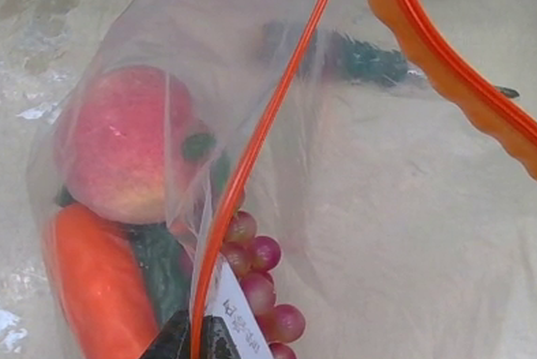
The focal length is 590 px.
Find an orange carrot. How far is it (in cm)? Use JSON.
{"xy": [91, 265], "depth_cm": 28.2}
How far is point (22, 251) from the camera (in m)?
0.34
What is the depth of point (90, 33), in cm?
34.7
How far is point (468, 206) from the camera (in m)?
0.35
